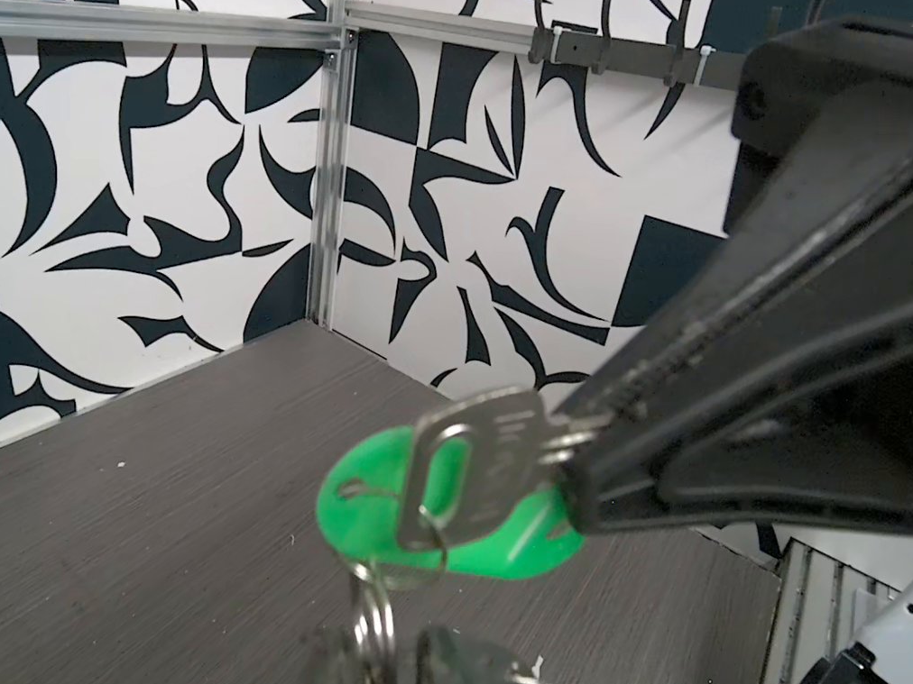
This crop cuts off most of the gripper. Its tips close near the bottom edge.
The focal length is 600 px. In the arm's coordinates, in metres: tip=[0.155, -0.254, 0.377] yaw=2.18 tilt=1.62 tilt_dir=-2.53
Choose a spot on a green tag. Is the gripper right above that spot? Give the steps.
Green tag: at (518, 552)
Where the gripper would land: (376, 670)
Error right in the image ≈ 0.021 m
Error up in the image ≈ 0.009 m
Image right, in the arm's axes = (cos(yaw), sin(yaw)) = (cos(2.18), sin(2.18)) = (-0.572, 0.820)
Image up, in the arm's axes = (-sin(yaw), cos(yaw)) = (-0.820, -0.572)
Move = error right × image right + error up × image up = 0.021 × (-0.572, 0.820) + 0.009 × (-0.820, -0.572) = (-0.019, 0.012) m
New position = tip + move = (0.155, -0.254) + (-0.019, 0.012) = (0.136, -0.242) m
Distance to move = √((-0.019)² + 0.012²) = 0.022 m
Lined up (within 0.02 m)? 0.022 ≥ 0.02, so no
